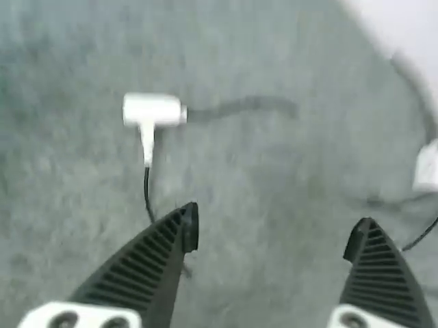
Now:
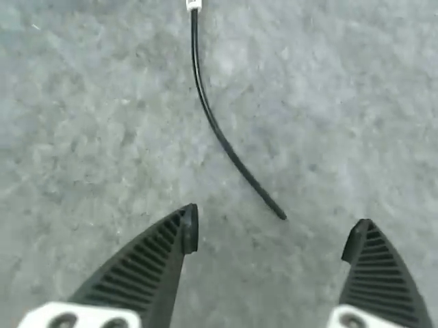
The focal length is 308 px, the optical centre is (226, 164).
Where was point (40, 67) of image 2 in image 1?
[55, 192]
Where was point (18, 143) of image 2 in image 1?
[40, 234]
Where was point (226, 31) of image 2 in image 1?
[170, 166]
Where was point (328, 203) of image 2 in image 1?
[222, 277]
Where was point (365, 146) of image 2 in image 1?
[257, 241]
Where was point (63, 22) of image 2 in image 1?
[71, 165]
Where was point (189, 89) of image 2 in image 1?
[141, 203]
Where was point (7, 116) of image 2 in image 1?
[35, 219]
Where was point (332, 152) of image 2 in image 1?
[232, 244]
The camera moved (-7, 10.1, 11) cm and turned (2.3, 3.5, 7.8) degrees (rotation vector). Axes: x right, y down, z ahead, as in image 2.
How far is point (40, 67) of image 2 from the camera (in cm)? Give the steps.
Match in image 1: (55, 192)
Lens distortion: small
Without the rotation = (55, 192) rotated by (-2.3, -3.5, -7.8) degrees = (35, 231)
Disparity in y = 231 − 67 = 164 px
Pixels from centre = 231 − 164 = 67 px
Depth = (focal length × move down − pixels from centre × move ahead) / disparity = (308 × 10.1 − 67 × 11) / 164 = (3110.8 − 737) / 164 = 2373.8 / 164 = 14.5 cm
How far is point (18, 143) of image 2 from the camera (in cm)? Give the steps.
Match in image 1: (40, 234)
Lens distortion: small
Without the rotation = (40, 234) rotated by (-2.3, -3.5, -7.8) degrees = (24, 277)
Disparity in y = 277 − 143 = 134 px
Pixels from centre = 277 − 164 = 113 px
Depth = (focal length × move down − pixels from centre × move ahead) / disparity = (308 × 10.1 − 113 × 11) / 134 = (3110.8 − 1243) / 134 = 1867.8 / 134 = 13.9 cm
